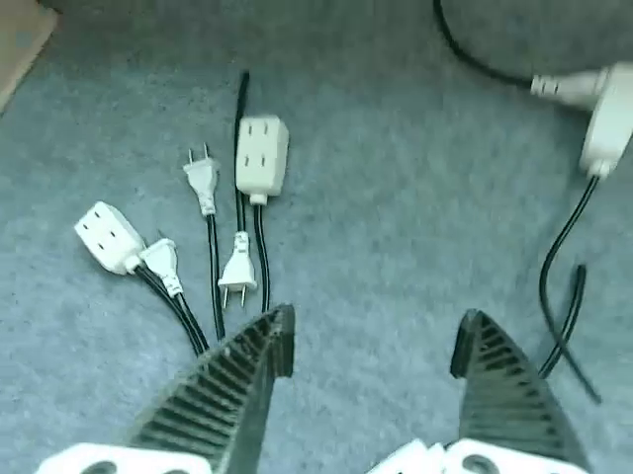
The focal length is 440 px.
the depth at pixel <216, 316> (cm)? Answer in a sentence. The camera is separated from pixel <216, 316> by 28 centimetres.
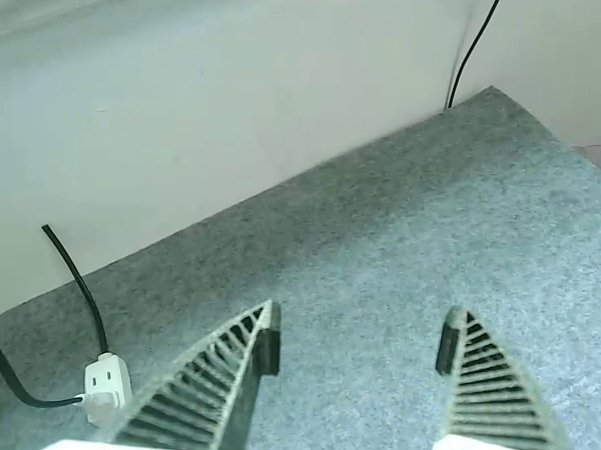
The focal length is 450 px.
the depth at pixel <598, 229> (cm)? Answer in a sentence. The camera is separated from pixel <598, 229> by 39 centimetres.
